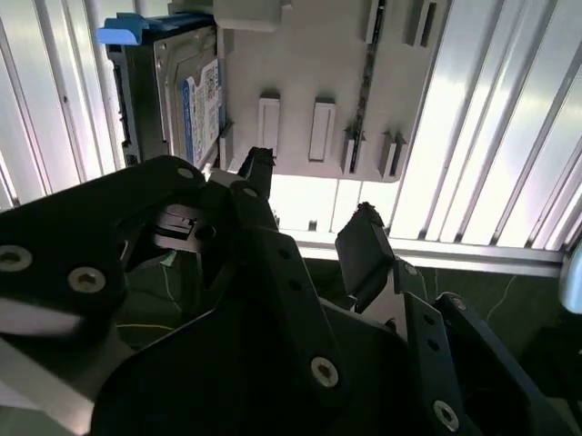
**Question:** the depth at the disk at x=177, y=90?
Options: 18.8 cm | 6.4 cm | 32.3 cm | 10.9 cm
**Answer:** 18.8 cm

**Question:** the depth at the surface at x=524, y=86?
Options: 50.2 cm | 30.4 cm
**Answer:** 30.4 cm

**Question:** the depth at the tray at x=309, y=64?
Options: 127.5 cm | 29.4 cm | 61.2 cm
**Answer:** 29.4 cm

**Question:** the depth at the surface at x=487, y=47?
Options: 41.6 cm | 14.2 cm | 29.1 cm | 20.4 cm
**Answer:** 29.1 cm

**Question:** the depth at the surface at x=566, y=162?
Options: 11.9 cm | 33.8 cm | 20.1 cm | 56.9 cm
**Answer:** 33.8 cm

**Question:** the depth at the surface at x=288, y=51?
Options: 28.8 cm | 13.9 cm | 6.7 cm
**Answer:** 28.8 cm

